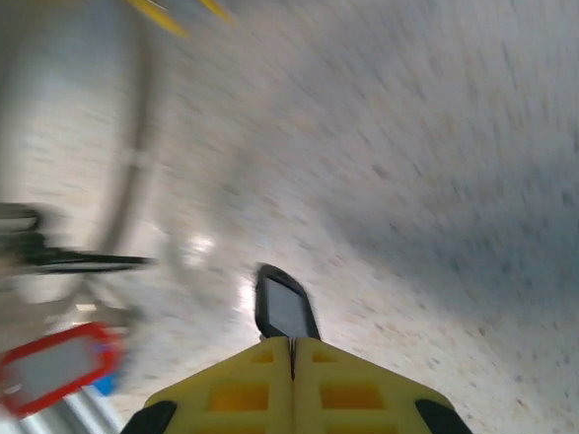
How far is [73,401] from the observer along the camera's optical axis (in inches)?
8.59

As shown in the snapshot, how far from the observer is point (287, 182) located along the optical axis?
181 millimetres

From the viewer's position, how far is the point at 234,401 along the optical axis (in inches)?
2.89

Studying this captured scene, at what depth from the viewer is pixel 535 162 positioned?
151mm

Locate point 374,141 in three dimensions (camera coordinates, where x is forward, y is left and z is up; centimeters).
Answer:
(16.9, -3.7, 3.3)

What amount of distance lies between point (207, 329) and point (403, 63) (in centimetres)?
15.4

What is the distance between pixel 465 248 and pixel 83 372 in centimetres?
15.4

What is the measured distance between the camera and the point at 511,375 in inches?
6.03

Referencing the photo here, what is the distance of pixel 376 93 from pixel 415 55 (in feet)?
0.073

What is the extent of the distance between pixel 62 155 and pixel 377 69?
17.9cm

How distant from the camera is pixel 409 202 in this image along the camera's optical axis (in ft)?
0.541

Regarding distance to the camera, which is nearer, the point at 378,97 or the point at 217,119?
the point at 378,97

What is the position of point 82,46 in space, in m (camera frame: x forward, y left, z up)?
(0.217, 0.118, 0.097)

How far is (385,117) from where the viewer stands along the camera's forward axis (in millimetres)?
168

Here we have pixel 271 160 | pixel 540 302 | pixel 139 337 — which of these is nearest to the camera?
pixel 540 302

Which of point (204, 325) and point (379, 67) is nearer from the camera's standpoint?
point (379, 67)

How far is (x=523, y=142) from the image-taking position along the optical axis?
15.2cm

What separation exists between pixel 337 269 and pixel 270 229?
3.7 centimetres

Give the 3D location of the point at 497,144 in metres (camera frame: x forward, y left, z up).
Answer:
(0.155, -0.084, 0.029)

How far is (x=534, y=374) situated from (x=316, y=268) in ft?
0.315

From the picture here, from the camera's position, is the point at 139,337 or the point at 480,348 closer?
the point at 480,348

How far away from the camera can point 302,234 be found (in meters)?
0.178

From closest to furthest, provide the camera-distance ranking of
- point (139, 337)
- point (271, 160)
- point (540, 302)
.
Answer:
point (540, 302)
point (271, 160)
point (139, 337)
